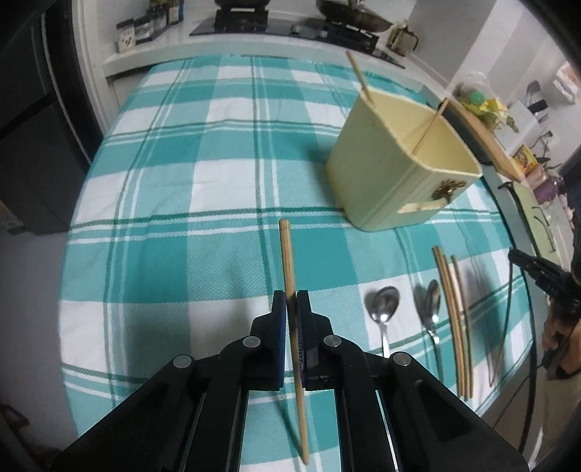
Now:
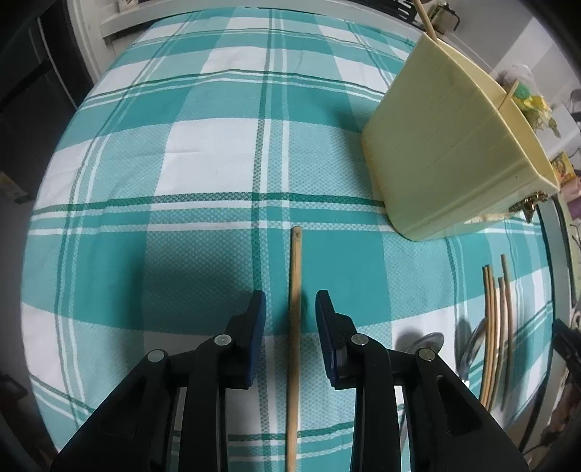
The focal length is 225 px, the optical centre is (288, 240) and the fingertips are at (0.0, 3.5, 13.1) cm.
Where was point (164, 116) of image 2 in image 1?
[186, 156]
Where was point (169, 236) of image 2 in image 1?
[204, 238]
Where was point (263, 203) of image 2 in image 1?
[264, 214]
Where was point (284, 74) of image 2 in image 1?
[268, 122]
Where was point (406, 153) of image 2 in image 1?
[353, 175]
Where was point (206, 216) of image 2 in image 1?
[228, 224]
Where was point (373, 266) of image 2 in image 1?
[339, 249]
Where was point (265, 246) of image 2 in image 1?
[268, 240]
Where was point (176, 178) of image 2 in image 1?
[203, 201]
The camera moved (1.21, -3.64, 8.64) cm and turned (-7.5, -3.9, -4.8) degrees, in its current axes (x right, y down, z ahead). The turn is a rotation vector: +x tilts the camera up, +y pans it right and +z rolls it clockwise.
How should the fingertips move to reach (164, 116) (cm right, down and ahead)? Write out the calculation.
In image 1: (186, 156)
Lens distortion: too large to triangulate
Depth by eye ≈ 17.0 cm
Right of the camera ≈ -12.1 cm
Down from the camera ≈ -12.2 cm
From the fingertips = (right, down, depth) − fingertips = (-12.1, -12.2, 17.0) − (0.0, 3.5, 13.1) = (-12.1, -15.7, 3.9) cm
Would closing now pinch that exact spot? no
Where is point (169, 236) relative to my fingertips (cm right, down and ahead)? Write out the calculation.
In image 1: (204, 238)
Lens distortion: too large to triangulate
Depth by eye ≈ 14.1 cm
Right of the camera ≈ -8.3 cm
Down from the camera ≈ -0.3 cm
From the fingertips = (right, down, depth) − fingertips = (-8.3, -0.3, 14.1) − (0.0, 3.5, 13.1) = (-8.3, -3.8, 1.0) cm
Would closing now pinch that exact spot? no
